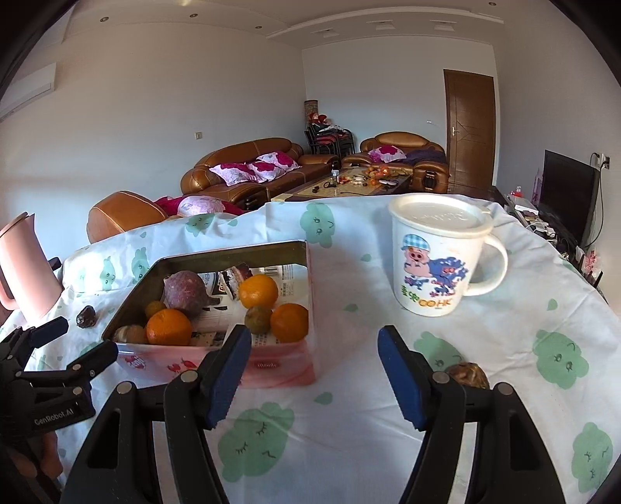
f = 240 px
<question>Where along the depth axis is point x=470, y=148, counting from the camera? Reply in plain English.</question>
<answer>From the viewpoint of this photo, point x=470, y=148 is 3.025 m away.</answer>
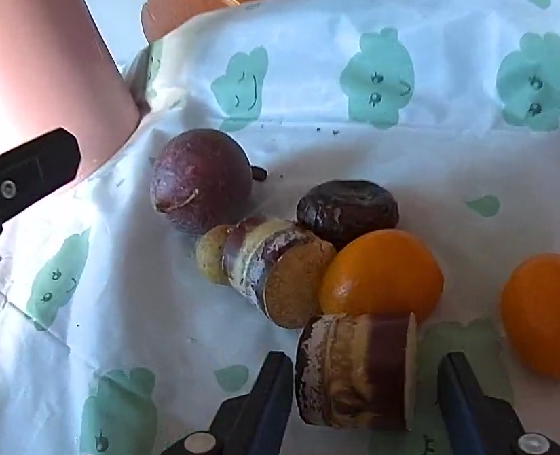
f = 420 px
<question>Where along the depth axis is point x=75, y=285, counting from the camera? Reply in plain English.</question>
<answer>From the viewpoint of this photo, point x=75, y=285 is 0.203 m away.</answer>
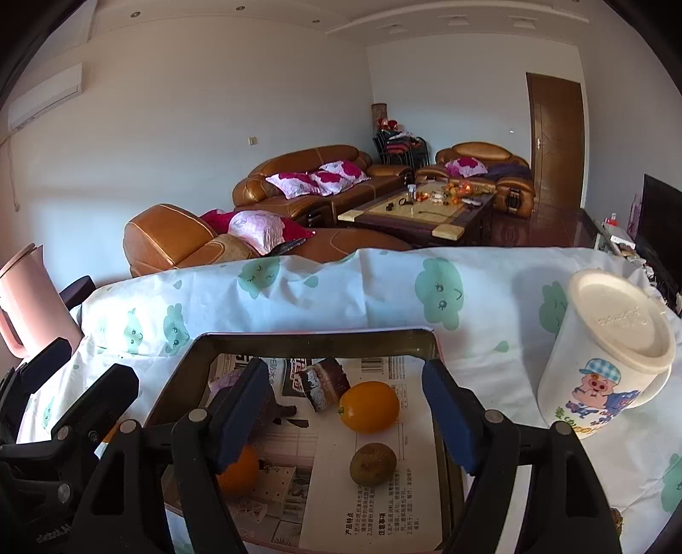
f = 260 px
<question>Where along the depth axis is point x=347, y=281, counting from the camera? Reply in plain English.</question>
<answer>From the viewpoint of this photo, point x=347, y=281 is 0.234 m away.</answer>
